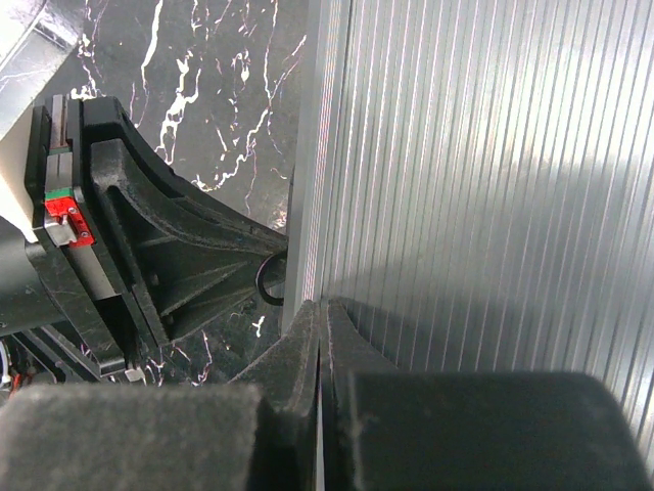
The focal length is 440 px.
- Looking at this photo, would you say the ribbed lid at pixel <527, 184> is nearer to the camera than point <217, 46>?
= yep
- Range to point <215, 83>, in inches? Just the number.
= 11.7
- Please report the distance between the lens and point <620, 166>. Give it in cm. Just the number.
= 11.2
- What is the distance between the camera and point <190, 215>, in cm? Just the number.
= 18.1
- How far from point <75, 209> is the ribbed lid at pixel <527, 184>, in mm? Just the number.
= 133
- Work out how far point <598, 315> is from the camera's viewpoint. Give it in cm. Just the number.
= 11.7
